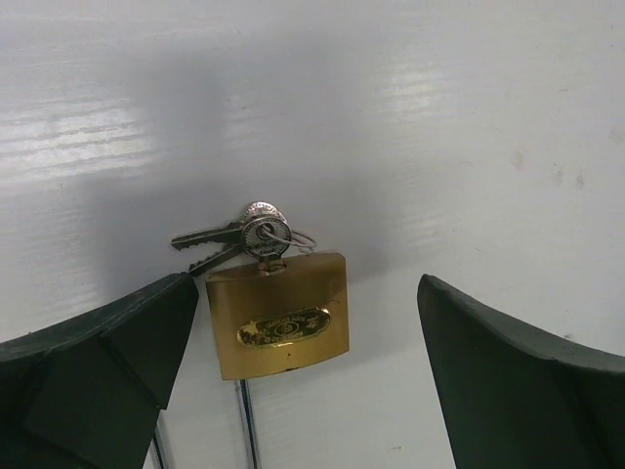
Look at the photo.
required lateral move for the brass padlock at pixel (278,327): left
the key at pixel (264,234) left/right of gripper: left
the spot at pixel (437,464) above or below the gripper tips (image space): below
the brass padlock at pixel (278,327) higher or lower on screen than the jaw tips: lower
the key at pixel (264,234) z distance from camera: 149 millimeters
